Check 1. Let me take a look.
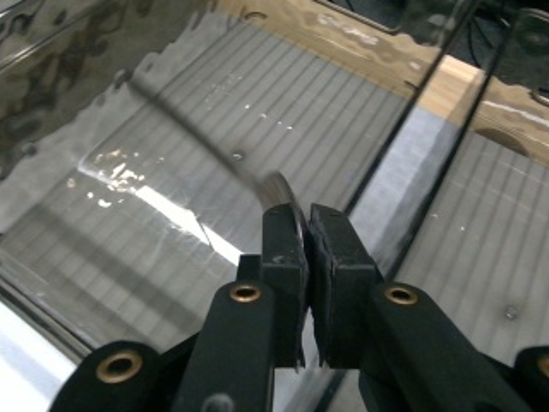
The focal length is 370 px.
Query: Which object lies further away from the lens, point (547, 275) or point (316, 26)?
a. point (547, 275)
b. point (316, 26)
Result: b
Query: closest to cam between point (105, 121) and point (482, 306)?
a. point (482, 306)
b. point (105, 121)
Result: a
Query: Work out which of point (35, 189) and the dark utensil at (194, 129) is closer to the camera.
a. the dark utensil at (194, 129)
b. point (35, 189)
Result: b
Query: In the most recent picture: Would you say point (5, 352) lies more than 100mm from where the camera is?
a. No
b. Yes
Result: b
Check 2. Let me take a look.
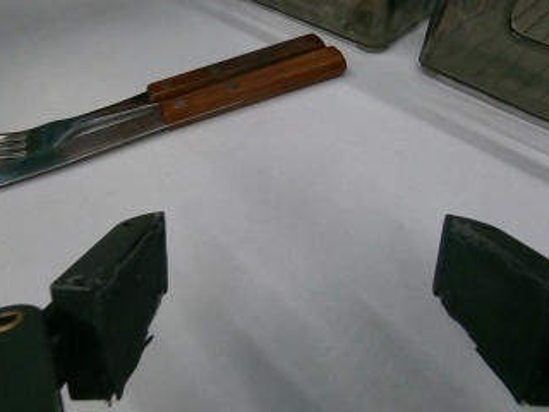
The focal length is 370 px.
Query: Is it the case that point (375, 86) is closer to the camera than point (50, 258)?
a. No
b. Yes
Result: a
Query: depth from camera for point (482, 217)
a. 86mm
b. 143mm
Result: b
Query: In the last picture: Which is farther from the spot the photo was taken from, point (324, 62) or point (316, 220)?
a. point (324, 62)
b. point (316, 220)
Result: a
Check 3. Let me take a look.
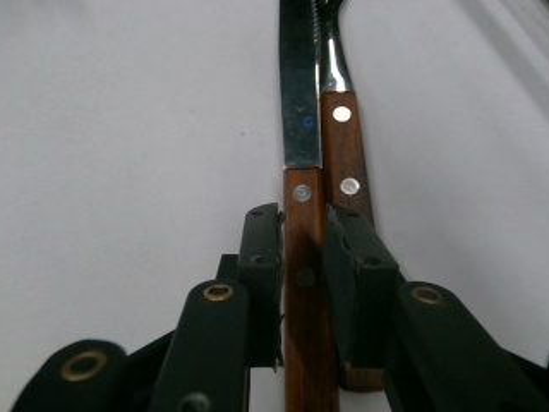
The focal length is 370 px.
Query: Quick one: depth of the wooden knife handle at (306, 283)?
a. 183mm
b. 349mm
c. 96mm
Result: c
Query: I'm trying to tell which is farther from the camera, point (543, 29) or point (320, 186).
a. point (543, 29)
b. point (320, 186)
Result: a
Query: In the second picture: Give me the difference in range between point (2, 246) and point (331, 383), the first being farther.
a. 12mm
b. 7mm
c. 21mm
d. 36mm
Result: d
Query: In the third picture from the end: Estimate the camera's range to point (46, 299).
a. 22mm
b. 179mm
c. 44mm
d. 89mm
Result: b
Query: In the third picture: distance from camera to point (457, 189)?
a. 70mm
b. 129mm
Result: b
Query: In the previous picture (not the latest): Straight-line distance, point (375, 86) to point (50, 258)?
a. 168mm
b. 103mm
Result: a
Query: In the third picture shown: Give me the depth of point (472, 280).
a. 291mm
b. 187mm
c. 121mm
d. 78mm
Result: c
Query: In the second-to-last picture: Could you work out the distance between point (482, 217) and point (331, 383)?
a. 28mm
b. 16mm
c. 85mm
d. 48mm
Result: c
